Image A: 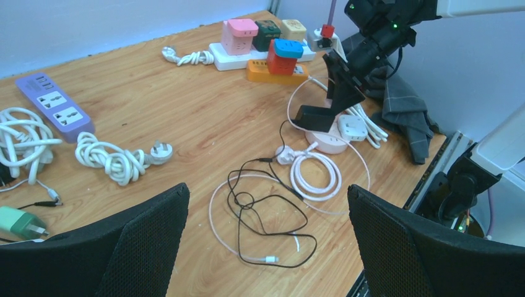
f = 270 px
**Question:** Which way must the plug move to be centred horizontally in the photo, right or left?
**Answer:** right

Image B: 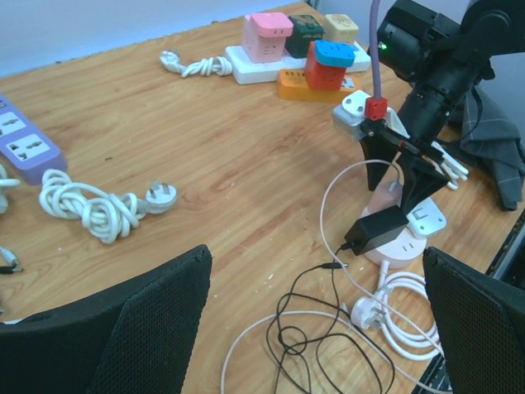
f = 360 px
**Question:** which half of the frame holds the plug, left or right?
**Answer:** left

